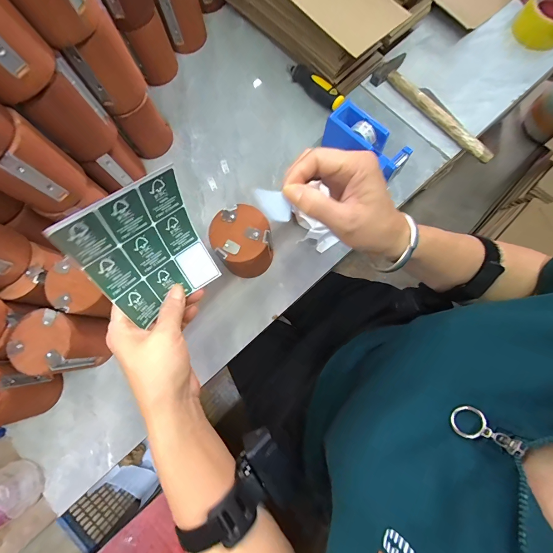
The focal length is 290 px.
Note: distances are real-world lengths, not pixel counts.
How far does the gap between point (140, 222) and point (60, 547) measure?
1.404 metres

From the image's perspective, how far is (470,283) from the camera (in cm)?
31.0

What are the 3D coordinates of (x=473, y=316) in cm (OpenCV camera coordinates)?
(16.3, 3.3, 24.0)

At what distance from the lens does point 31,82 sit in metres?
0.285

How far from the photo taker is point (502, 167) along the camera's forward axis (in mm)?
1304

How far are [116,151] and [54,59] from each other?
12.7 centimetres

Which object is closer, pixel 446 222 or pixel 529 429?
pixel 529 429

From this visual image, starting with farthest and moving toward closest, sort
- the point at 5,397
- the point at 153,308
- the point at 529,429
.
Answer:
the point at 5,397, the point at 153,308, the point at 529,429

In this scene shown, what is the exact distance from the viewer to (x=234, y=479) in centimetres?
26.6

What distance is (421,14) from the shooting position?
52.0 cm

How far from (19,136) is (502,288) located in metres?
0.517

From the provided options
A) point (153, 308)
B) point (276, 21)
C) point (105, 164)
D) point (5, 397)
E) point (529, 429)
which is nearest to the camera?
point (529, 429)

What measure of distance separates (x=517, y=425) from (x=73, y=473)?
1.719 feet

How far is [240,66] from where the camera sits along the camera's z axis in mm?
538

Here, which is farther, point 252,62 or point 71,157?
point 252,62

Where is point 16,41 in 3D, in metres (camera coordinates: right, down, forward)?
(-0.238, -0.215, 0.265)

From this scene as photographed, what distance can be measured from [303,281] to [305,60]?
39.1cm

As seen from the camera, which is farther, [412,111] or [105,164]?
[412,111]

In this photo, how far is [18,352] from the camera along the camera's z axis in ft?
1.135

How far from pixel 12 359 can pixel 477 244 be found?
0.537 m

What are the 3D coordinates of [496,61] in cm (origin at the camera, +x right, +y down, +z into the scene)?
(40.1, -39.2, 53.0)

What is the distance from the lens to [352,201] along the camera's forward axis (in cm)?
25.0

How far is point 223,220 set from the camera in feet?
1.239
